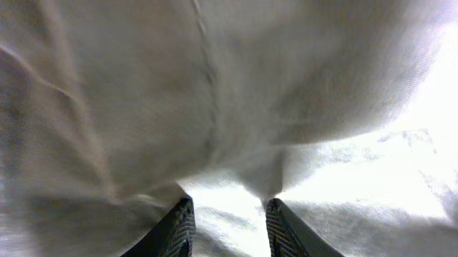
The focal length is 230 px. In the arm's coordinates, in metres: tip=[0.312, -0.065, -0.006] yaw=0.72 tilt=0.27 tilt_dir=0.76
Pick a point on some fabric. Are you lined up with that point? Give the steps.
Fabric: at (205, 99)
Going straight down, the gripper lands at: (225, 200)
Gap right in the picture ~ -0.007 m
Gap up in the picture ~ 0.046 m
Picture right, in the arm's axes = (cos(yaw), sin(yaw)) = (cos(0.72), sin(0.72)) = (0.752, 0.659)
Picture up, in the arm's axes = (-sin(yaw), cos(yaw)) = (-0.659, 0.752)
Move = gap right * picture right + gap up * picture up = -0.007 * (0.752, 0.659) + 0.046 * (-0.659, 0.752) = (-0.036, 0.030) m
Target = tip + move = (0.312, -0.065) + (-0.036, 0.030) = (0.276, -0.035) m
Distance to move = sqrt((-0.036)**2 + 0.030**2) = 0.047 m
Lined up (within 0.02 m)? 0.047 >= 0.02, so no
